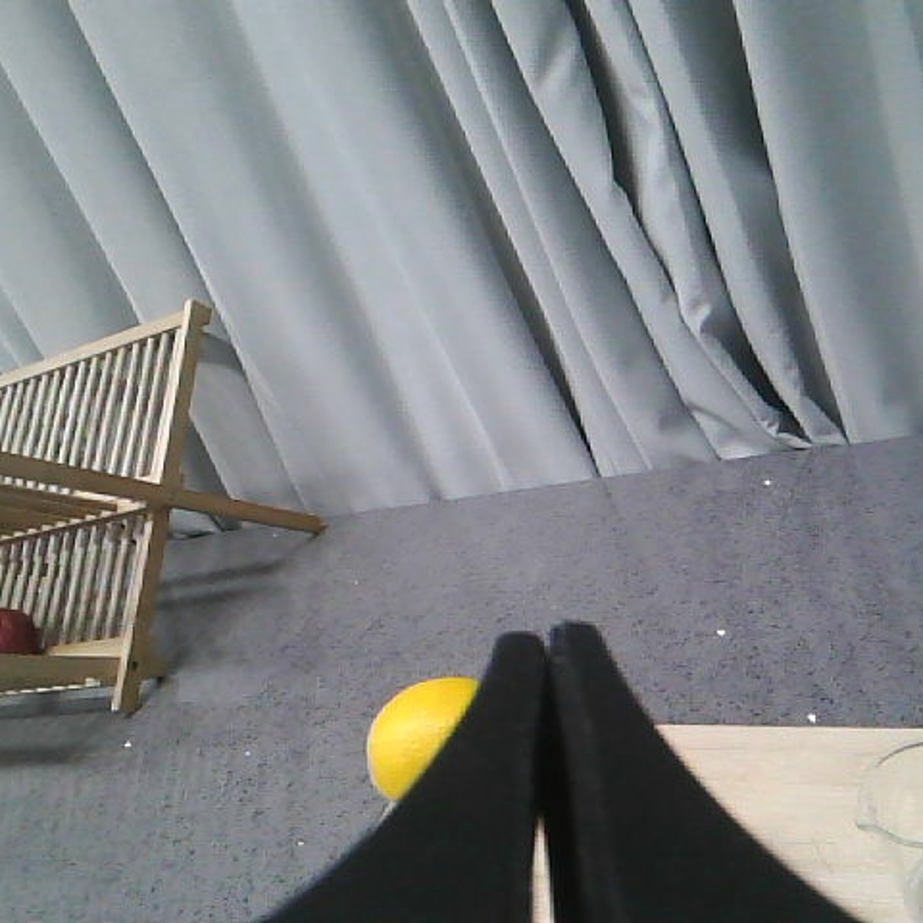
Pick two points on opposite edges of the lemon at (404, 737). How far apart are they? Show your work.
Actual size: about 6.5 cm
Edge pixels: (373, 782), (447, 677)
Size in pixels = sqrt((447 - 373)^2 + (782 - 677)^2) = 128 px
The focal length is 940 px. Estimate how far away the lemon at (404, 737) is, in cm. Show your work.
Distance from the camera = focal length * actual size / size in pixels = 940 * 6.5 / 128 = 47.7 cm
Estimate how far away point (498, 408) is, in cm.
87.4
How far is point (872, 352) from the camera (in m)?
0.70
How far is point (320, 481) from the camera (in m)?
1.02
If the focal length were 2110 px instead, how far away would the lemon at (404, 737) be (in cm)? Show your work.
Distance from the camera = focal length * actual size / size in pixels = 2110 * 6.5 / 128 = 107.1 cm
